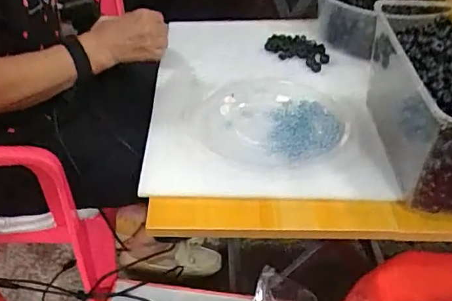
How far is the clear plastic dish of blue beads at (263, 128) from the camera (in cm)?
76.2
